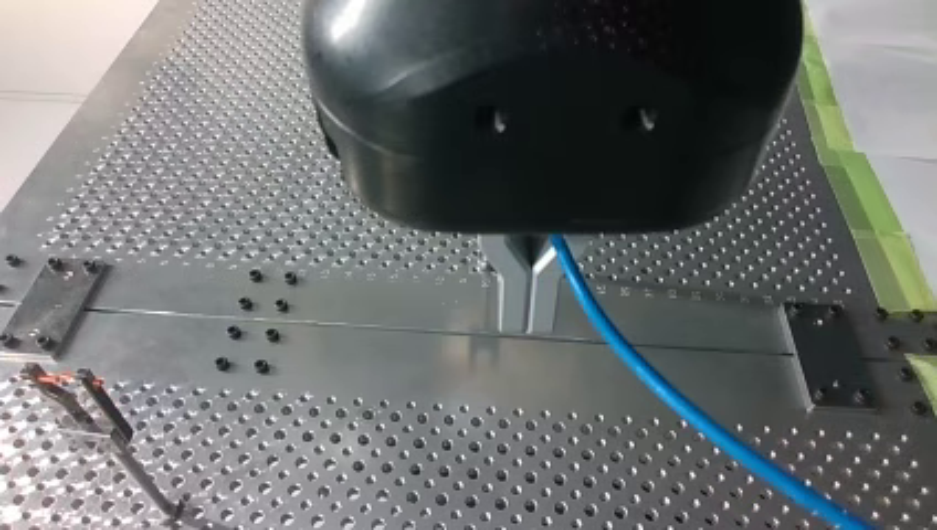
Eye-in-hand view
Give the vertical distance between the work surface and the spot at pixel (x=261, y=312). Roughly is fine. 0 millimeters
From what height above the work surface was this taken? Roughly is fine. 440 millimeters
